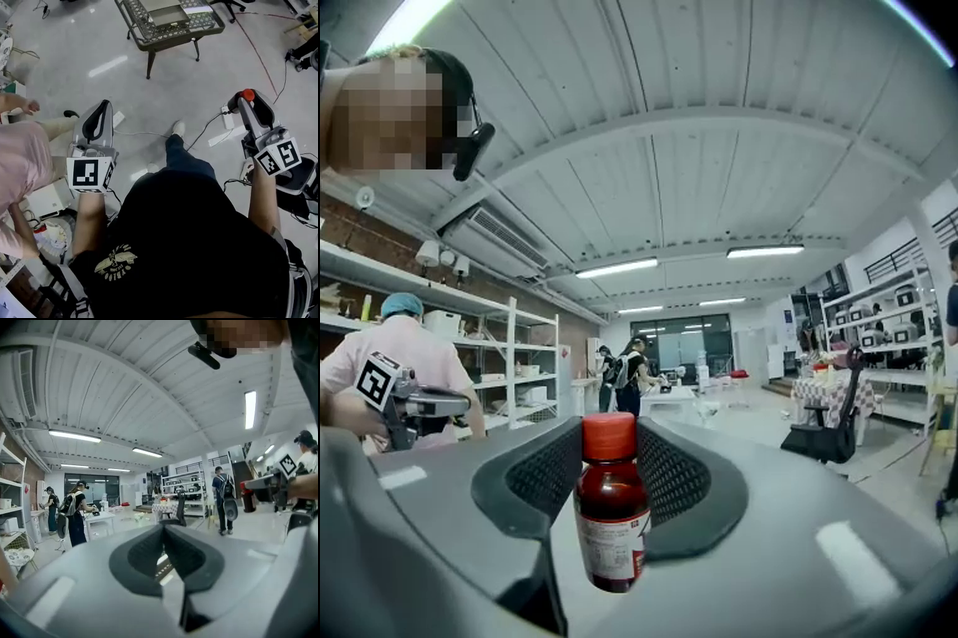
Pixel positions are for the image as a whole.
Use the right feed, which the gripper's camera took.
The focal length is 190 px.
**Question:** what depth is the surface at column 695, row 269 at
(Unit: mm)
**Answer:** 3742 mm.

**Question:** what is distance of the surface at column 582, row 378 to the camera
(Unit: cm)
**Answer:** 497.9 cm.

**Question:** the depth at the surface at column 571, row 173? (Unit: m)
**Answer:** 1.439 m.

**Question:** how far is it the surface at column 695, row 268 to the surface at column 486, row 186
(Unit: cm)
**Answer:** 352.3 cm.

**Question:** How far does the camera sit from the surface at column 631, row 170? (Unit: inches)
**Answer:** 59.2 in.

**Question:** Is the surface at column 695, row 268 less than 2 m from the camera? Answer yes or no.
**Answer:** No.

